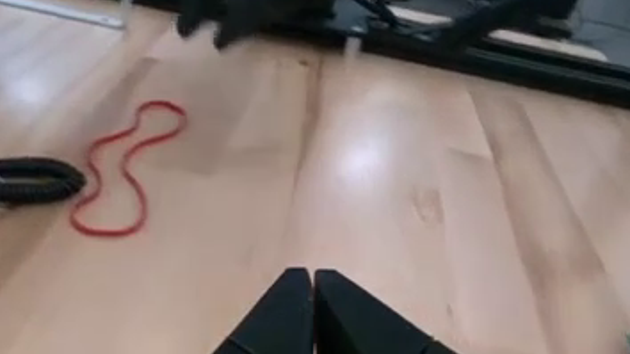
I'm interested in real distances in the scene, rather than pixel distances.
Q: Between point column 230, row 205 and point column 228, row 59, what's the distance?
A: Just about 20.8 cm.
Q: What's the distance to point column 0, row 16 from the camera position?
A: 46.9 cm.
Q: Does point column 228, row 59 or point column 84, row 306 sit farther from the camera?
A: Point column 228, row 59 is the farther one.
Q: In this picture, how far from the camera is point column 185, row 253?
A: The depth is 27.5 cm.
